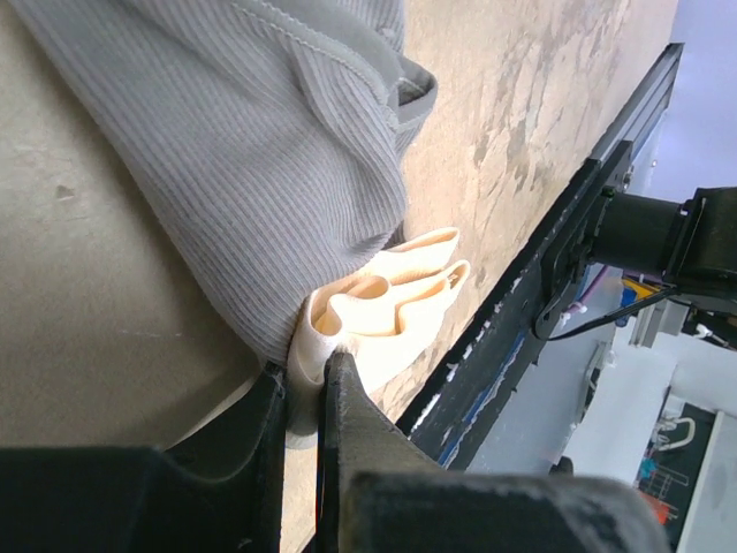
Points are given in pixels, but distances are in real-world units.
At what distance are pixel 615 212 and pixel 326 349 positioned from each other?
0.362m

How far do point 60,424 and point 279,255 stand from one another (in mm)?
59

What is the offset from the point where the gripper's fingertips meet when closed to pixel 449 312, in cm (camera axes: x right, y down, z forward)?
(5.8, -0.7, 11.9)

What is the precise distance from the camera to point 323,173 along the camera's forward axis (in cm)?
11.6

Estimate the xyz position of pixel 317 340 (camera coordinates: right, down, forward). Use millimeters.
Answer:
(-13, 16, 125)

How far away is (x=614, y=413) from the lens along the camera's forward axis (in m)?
2.603

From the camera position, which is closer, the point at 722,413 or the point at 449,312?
the point at 449,312

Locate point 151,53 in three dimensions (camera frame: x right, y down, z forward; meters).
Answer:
(-0.040, -0.041, 0.088)

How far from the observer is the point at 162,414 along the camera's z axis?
0.408 feet

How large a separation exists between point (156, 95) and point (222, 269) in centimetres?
3.8

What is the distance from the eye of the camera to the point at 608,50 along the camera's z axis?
365 mm

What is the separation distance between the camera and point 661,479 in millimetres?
2620

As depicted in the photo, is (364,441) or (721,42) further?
(721,42)

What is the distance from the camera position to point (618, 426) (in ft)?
8.407

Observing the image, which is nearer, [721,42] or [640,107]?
[640,107]

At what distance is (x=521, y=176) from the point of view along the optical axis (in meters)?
0.294

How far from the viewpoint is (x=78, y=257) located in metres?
0.095

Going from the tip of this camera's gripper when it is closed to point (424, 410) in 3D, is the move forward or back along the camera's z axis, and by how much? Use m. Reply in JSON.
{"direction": "forward", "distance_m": 0.126}

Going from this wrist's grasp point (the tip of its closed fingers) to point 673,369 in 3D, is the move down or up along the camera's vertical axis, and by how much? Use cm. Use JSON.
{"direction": "down", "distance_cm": 46.1}

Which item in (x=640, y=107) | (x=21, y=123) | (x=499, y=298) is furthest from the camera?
(x=640, y=107)

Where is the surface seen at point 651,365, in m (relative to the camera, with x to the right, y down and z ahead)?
(1.503, 0.477, 2.694)

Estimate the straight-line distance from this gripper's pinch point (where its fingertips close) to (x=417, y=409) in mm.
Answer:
137

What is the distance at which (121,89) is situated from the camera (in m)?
0.086

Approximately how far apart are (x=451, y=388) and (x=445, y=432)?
0.032 m

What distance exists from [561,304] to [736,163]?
1.204 feet

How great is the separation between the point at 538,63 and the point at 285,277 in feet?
0.699

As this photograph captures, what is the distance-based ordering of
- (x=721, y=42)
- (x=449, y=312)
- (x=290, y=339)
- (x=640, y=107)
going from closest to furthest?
(x=290, y=339)
(x=449, y=312)
(x=640, y=107)
(x=721, y=42)
